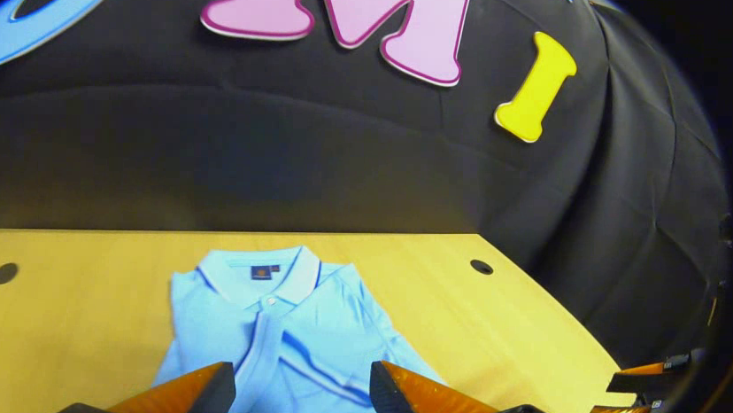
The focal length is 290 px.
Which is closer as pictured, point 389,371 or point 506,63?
point 389,371

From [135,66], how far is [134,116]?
0.231ft

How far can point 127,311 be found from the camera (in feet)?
0.66

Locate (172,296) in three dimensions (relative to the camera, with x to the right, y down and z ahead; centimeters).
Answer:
(-20.9, 10.8, 24.5)

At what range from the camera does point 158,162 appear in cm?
28.1

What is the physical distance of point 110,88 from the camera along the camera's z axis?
186 mm

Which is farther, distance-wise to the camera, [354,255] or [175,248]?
[354,255]

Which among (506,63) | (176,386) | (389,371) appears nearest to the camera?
(176,386)

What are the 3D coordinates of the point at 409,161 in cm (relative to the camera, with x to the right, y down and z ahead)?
(6.9, -8.0, 44.4)

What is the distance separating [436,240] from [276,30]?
0.50 meters

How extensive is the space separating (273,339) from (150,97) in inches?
12.59

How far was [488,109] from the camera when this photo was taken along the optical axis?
44.3cm

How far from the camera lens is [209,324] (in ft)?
0.77

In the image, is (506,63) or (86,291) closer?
(86,291)

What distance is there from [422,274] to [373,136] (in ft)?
0.82

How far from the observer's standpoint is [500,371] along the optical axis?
27.0 cm

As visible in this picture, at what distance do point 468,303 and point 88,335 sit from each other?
493 millimetres

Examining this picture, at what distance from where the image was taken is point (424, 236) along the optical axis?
1.898ft

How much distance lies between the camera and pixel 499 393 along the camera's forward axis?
9.29 inches

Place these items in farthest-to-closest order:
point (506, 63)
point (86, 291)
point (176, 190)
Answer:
point (506, 63)
point (176, 190)
point (86, 291)

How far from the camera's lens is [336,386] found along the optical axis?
207 millimetres

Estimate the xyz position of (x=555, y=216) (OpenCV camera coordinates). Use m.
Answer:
(0.553, 0.010, 0.692)

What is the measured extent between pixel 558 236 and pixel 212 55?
917mm
